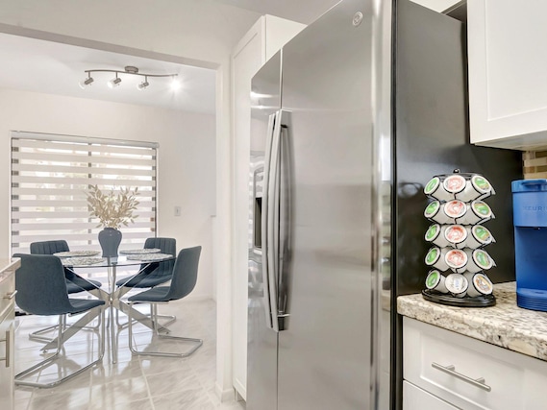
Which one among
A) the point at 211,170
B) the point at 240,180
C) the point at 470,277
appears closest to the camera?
the point at 470,277

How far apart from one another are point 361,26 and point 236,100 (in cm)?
131

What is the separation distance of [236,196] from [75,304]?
1612 millimetres

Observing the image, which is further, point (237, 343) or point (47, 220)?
point (47, 220)

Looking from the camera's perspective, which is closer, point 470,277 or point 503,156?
point 470,277

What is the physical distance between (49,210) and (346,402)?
436 cm

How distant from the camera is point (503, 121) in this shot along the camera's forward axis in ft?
3.67

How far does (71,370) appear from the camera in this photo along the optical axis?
9.09ft

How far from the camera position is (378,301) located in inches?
40.1

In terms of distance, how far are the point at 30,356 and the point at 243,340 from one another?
209 cm

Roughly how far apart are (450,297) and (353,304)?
0.27m

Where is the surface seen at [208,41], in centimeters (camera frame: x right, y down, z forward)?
(-41, -102, 229)

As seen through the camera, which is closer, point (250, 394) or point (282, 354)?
point (282, 354)

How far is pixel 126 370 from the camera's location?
110 inches

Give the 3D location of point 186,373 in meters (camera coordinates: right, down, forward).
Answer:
(-0.64, 1.24, 2.71)

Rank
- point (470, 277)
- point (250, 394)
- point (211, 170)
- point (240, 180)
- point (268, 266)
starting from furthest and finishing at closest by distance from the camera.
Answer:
point (211, 170), point (240, 180), point (250, 394), point (268, 266), point (470, 277)

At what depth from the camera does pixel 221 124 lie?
7.75 ft

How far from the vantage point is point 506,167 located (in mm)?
1352

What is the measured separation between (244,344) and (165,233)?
309cm

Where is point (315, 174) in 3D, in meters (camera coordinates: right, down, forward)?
(0.15, -0.11, 1.26)

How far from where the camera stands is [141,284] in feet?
12.2

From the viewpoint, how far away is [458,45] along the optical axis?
125cm

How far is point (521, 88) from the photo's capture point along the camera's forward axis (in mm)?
1065
